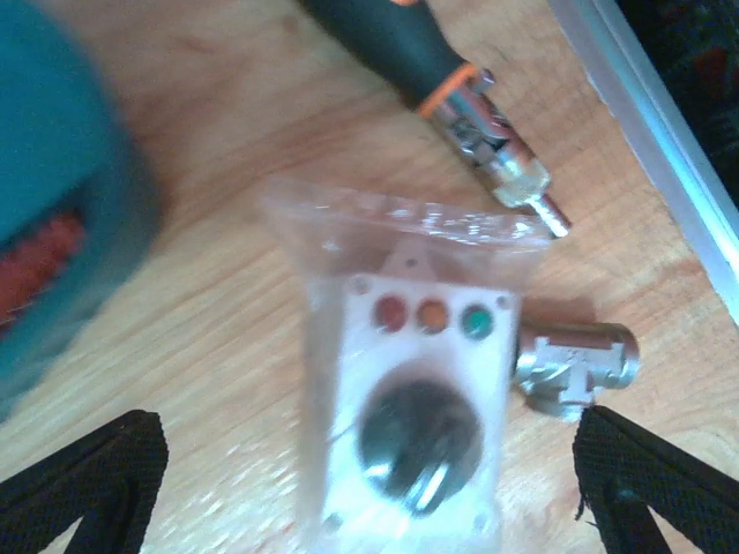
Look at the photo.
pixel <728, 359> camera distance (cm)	20
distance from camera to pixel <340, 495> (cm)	14
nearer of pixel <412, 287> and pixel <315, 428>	pixel <412, 287>
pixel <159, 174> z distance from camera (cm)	17
